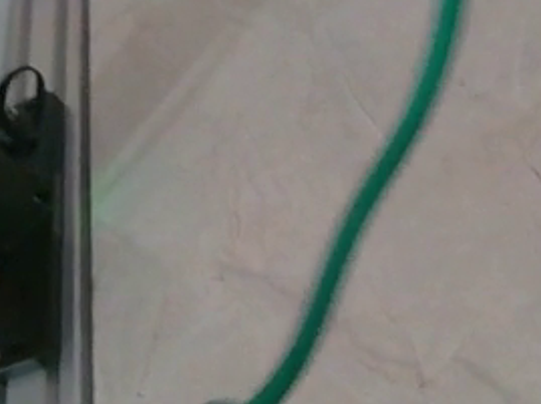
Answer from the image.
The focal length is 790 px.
Between the spot at pixel (429,294) and the spot at pixel (296,29), what's the distance? Report lengths in m. Leave out the unit.

0.208

Now determine: the spot at pixel (429,294) or the spot at pixel (77,238), which is farther from the camera?

spot at pixel (77,238)

What is the distance between the camera and the spot at pixel (153,153)? Report lengths in m. Leave out the unit.

0.463

Which is nearer in depth, the spot at pixel (296,29) or the spot at pixel (473,292)?

spot at pixel (473,292)

